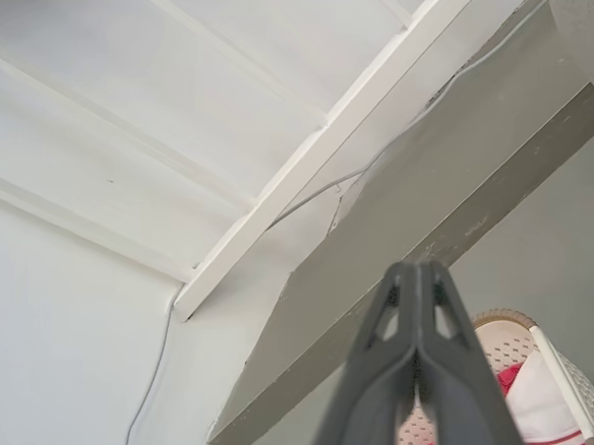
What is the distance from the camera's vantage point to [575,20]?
0.360m

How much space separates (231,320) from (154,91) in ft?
1.530

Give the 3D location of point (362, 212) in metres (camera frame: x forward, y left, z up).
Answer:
(0.972, -0.129, 0.019)

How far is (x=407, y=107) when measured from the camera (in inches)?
40.57

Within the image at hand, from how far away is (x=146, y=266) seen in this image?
3.123ft

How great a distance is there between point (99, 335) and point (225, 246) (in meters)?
0.267

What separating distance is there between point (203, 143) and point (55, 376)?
495 millimetres

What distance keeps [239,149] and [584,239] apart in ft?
2.342

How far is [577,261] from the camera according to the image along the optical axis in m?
0.563

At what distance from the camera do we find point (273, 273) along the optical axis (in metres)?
1.092

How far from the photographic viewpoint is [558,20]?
0.423m

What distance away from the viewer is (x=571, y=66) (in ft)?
2.124

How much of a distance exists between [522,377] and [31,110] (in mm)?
872

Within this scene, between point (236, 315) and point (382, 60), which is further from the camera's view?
point (236, 315)

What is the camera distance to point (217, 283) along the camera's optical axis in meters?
1.041

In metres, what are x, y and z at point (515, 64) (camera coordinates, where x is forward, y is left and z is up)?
(0.770, -0.355, 0.262)

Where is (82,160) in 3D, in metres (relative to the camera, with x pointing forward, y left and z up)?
(0.952, 0.365, 0.108)

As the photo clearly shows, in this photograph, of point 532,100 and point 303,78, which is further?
point 303,78

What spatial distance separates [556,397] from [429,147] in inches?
20.73

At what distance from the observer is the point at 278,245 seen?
3.612 ft

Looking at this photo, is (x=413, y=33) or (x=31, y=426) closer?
(x=413, y=33)
